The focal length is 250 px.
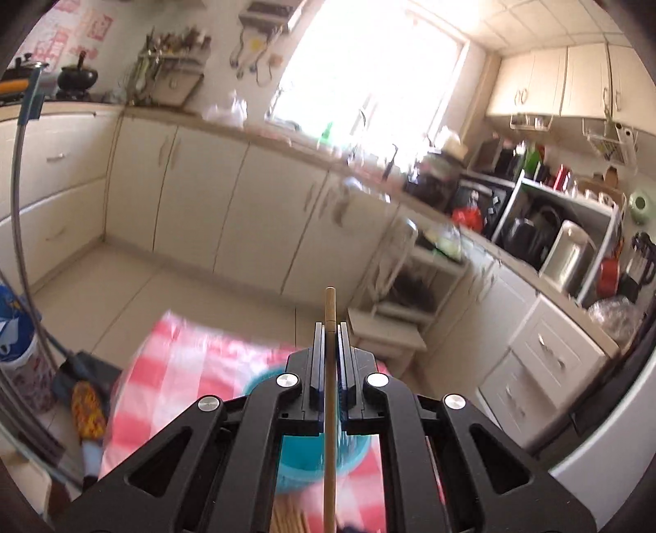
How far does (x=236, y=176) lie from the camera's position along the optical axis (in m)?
1.010

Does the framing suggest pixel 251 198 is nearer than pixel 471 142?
Yes

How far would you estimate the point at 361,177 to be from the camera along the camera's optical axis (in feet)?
3.447

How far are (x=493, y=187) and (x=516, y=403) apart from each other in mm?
1160

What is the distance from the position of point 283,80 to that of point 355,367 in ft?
5.684

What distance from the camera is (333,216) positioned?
1.128 m

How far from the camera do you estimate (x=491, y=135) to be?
4.643 ft

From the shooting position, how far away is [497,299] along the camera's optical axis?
85.3cm

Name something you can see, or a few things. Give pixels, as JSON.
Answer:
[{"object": "teal cut-out basket", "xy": [304, 468]}, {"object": "wooden chopstick", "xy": [329, 308]}]

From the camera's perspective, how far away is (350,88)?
135.8cm

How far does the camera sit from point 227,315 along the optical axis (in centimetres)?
110.4

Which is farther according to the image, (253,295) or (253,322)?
(253,295)

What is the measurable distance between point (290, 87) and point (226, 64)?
1.570 feet

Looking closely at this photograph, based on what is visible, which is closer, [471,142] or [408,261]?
[408,261]

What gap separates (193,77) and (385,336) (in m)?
1.861

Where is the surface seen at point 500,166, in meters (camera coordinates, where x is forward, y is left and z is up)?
(1.148, -1.033, 0.590)

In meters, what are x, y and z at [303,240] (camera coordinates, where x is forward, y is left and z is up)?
(1.168, 0.106, 0.120)

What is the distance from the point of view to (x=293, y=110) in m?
1.399
